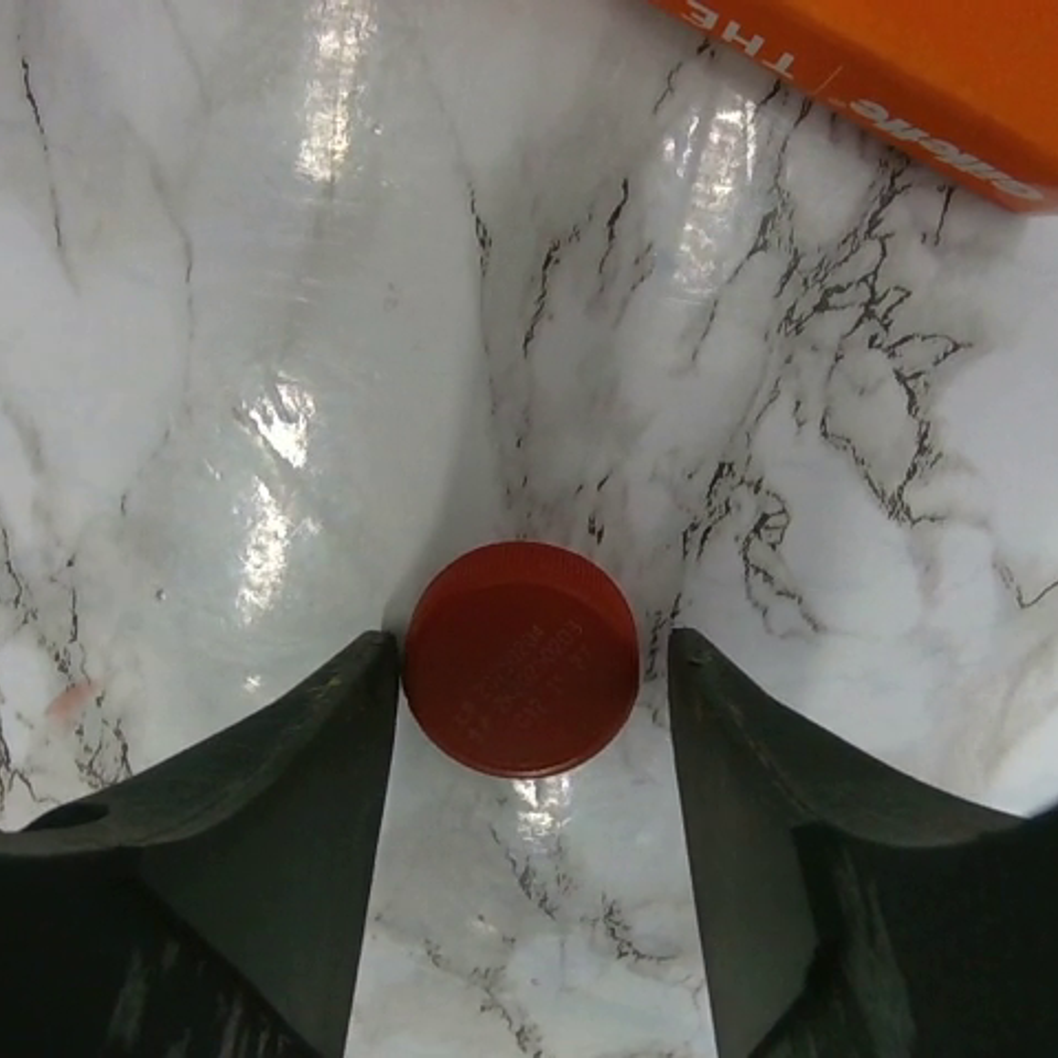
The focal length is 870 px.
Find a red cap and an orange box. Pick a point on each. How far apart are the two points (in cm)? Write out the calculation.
Red cap: at (523, 638), depth: about 13.9 cm
Orange box: at (1048, 104), depth: about 10.2 cm
Difference across the image: about 9.3 cm
Depth difference = 13.9 - 10.2 = 3.7 cm
Total distance = sqrt(difference across the image^2 + depth difference^2) = sqrt(9.3^2 + 3.7^2) = 10.0 cm
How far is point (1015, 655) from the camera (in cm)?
15.2
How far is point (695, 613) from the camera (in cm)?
15.0
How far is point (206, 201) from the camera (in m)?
0.130
